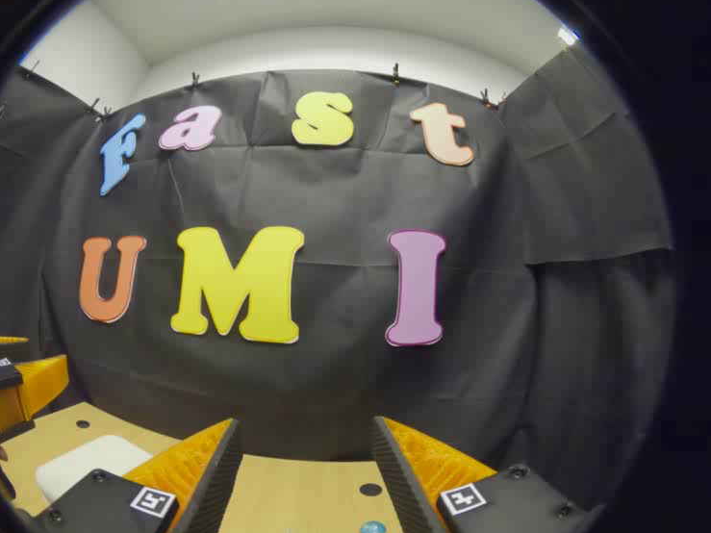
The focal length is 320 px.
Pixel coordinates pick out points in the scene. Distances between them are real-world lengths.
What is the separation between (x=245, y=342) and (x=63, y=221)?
972 mm

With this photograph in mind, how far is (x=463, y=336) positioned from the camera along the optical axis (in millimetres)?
842

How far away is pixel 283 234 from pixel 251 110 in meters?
0.525

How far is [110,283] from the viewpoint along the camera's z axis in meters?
0.813

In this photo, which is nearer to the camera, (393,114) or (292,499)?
(292,499)

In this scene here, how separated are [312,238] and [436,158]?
490 millimetres

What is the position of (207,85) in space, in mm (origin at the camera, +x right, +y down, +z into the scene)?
(-511, -840, 942)

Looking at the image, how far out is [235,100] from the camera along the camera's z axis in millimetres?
916

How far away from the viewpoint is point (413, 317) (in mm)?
805

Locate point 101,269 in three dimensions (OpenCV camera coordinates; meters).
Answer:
(-0.843, -0.030, 0.816)

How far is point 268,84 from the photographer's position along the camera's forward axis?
0.914 m

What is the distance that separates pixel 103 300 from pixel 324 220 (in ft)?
2.586

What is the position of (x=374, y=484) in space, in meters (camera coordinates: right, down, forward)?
(0.079, 0.624, 0.632)

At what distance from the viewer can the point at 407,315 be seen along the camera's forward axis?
0.804m

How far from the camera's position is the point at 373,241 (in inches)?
33.12

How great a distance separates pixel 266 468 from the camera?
0.652 meters

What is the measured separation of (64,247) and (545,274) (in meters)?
1.737

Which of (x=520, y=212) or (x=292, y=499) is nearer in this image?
(x=292, y=499)

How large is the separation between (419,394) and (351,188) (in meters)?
0.678

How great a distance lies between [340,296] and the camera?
0.804 meters
